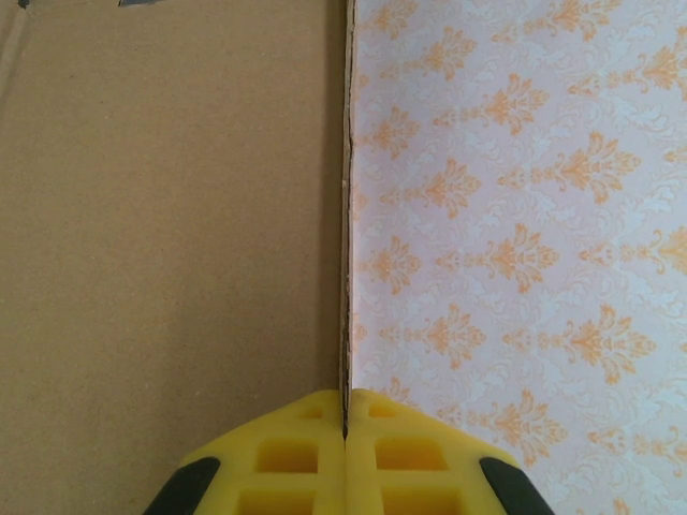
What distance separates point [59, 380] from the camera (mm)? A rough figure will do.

152 millimeters

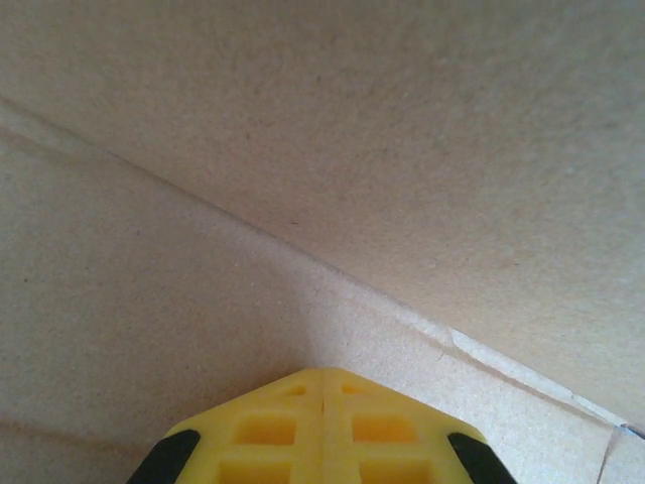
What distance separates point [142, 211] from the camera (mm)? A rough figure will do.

85 millimeters

